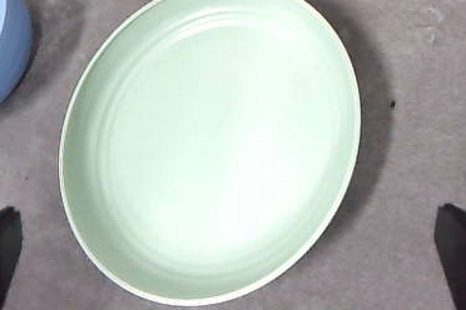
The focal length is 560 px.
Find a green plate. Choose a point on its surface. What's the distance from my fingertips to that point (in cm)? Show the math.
Where the fingertips would meet: at (232, 223), depth ≈ 12.3 cm
Green plate: at (211, 130), depth ≈ 36.0 cm
Forward = object depth - fingertip depth = 36.0 - 12.3 = 23.7 cm
Right of the fingertips ≈ -1.2 cm
Down from the fingertips ≈ -0.2 cm
Distance = √(forward² + right² + down²) = √(23.7² + (-1.2)² + (-0.2)²) = 23.7 cm
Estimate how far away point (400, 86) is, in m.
0.321
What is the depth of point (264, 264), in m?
0.301
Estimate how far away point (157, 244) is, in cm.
34.8
